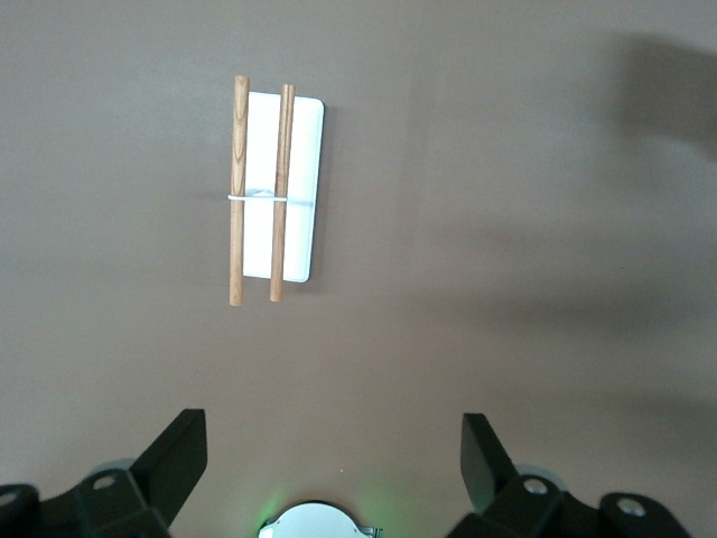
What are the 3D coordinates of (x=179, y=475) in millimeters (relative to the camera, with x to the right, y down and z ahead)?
(-55, 61, 129)

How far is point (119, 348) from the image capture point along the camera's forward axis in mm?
645

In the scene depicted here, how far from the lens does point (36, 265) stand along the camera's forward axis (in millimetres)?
618

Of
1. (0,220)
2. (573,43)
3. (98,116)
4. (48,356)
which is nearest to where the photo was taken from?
(573,43)

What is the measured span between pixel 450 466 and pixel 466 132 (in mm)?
496

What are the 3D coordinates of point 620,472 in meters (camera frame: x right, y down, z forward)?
(0.399, 0.307, 0.665)

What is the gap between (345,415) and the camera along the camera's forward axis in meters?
0.66

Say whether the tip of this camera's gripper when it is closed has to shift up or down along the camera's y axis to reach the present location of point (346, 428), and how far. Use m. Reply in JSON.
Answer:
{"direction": "down", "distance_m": 0.175}

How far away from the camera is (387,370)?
25.19 inches

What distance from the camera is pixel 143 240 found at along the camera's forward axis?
0.60m

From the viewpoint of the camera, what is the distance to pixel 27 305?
633mm

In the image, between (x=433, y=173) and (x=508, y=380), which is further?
(x=508, y=380)

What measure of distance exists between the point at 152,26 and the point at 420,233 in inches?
16.94

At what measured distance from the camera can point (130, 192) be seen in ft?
1.93

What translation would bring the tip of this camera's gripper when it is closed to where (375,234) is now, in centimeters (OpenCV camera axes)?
(2.9, -11.5, 42.9)

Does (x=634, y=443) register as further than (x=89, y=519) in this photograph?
Yes

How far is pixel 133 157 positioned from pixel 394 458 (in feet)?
1.90

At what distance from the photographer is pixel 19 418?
67.8cm

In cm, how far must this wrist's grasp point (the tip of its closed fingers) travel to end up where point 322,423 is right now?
52.9

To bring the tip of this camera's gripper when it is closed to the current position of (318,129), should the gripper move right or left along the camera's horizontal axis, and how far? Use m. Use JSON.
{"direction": "left", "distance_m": 0.045}

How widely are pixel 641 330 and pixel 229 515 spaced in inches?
27.56

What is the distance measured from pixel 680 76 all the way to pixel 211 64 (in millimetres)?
587

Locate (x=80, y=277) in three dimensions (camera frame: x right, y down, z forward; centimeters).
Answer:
(-40.6, 0.5, 62.0)

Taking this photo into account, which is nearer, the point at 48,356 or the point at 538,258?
the point at 538,258

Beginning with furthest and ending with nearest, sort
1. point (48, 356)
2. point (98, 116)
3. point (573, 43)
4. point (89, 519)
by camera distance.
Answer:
1. point (48, 356)
2. point (98, 116)
3. point (573, 43)
4. point (89, 519)

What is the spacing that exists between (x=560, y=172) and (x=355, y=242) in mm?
285

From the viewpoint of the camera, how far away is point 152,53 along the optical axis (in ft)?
1.79
